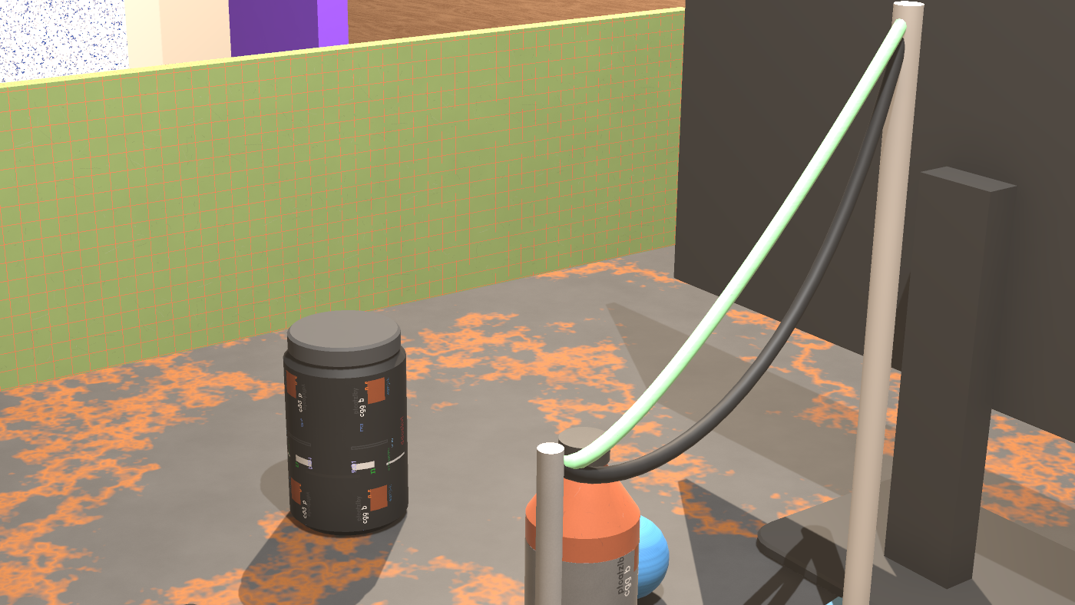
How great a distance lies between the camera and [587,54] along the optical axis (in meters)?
1.749

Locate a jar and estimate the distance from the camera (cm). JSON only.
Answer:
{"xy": [346, 421], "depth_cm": 110.4}

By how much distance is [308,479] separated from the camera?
112.6 centimetres

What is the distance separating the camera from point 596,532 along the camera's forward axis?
35.91 inches

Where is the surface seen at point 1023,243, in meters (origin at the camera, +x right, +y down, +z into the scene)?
(0.297, -0.036, 0.987)

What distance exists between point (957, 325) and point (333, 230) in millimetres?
779

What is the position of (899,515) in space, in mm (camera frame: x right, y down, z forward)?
(242, 143, 1081)

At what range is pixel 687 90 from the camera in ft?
3.984

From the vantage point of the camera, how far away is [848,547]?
3.233 feet

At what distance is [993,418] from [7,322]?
0.868 m

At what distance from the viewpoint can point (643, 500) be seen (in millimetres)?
1197

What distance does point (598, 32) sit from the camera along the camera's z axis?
5.741ft

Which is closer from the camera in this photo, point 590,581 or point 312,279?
point 590,581

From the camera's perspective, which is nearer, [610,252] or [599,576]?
[599,576]

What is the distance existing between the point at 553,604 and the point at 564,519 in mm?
163

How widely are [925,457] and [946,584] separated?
8.5 cm

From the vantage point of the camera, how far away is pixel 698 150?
1217 millimetres

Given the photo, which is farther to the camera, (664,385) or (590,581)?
(590,581)
